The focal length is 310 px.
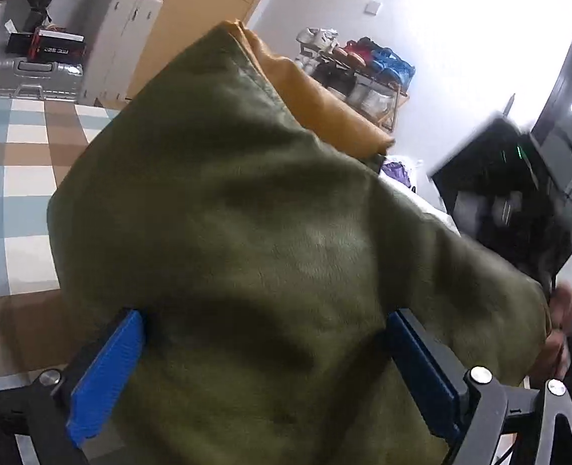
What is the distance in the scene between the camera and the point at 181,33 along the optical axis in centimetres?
165.9

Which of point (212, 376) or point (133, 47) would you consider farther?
point (133, 47)

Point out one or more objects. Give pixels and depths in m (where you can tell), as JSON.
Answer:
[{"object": "silver suitcase", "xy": [35, 79], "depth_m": 0.784}, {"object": "shoe rack", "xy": [361, 72]}, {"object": "olive green jacket", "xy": [266, 247]}]

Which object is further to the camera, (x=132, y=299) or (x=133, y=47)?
(x=133, y=47)

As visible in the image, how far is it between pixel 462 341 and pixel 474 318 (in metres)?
0.012

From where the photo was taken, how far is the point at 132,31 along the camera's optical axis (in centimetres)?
108.7

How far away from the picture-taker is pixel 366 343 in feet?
0.363

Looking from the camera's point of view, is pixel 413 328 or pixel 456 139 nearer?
pixel 413 328

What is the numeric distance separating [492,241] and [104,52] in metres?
1.533

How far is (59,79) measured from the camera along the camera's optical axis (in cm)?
86.1

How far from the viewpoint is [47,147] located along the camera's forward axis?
0.327m

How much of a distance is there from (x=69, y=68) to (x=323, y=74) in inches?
46.90

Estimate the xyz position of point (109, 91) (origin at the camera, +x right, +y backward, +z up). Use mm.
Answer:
(-842, -1219, 687)

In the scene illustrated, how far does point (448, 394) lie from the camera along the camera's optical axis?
0.069 meters

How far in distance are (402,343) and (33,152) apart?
1.469 feet

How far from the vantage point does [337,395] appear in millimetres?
104

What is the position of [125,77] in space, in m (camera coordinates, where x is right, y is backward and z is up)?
(-0.769, -1.231, 0.755)

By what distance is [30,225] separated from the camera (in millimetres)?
227
